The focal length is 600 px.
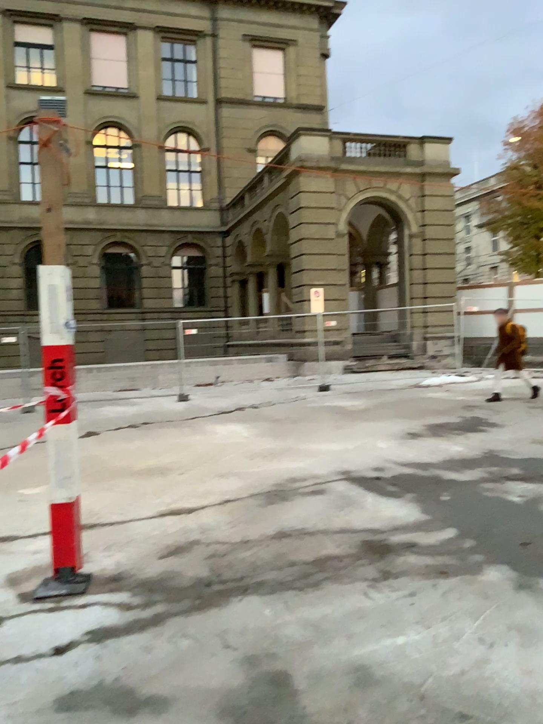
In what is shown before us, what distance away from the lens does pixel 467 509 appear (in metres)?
4.64

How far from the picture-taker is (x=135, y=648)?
2906mm

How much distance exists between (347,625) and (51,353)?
2.38m

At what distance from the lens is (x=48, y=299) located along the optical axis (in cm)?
376

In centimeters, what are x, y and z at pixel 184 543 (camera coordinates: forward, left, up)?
(437, 63, -137)

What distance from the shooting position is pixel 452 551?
3869mm

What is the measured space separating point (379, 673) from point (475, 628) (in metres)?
0.62

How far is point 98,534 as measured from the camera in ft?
15.2

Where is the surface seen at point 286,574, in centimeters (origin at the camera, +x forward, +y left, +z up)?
(369, -9, -135)

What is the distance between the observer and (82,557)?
4191 millimetres

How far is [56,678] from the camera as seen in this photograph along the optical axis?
2.68 meters

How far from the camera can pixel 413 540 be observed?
4.11 metres

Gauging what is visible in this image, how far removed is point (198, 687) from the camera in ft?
8.36

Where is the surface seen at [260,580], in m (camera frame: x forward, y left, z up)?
(3.63, 0.06, -1.36)
